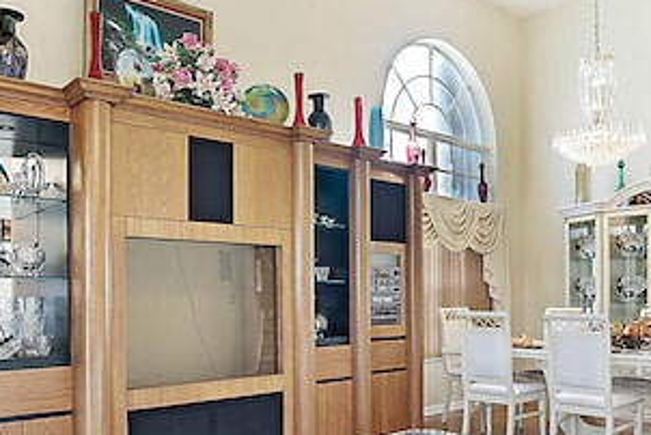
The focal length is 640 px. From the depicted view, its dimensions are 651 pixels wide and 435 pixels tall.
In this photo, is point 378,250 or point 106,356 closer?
point 106,356

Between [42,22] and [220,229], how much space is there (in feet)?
4.95

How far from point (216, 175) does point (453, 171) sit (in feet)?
11.3

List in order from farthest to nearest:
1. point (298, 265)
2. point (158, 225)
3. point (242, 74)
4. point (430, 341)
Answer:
point (430, 341) > point (242, 74) > point (298, 265) > point (158, 225)

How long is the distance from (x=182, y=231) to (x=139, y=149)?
46 centimetres

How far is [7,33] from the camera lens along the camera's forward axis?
9.79ft

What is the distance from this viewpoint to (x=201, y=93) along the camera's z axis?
3485 mm

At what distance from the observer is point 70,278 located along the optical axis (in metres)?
2.97

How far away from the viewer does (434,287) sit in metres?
5.88

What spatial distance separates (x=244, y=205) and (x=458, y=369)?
2426mm

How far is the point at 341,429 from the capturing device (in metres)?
3.94

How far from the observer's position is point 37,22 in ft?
11.5

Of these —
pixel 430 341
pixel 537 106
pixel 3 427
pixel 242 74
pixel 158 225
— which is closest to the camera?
pixel 3 427

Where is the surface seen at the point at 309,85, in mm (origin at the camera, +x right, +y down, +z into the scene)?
(-144, -971, 4968)

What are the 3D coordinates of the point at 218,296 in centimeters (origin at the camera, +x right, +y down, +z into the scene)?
(-61, 45, 350)

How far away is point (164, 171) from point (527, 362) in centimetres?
355

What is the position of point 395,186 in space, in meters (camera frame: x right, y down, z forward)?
(0.48, -0.20, 4.61)

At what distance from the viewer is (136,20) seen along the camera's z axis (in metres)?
3.89

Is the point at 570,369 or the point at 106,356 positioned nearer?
the point at 106,356

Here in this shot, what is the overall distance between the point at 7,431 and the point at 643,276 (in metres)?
5.29

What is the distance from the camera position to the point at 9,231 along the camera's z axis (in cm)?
290

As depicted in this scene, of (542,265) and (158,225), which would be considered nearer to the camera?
(158,225)

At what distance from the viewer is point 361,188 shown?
13.9 ft
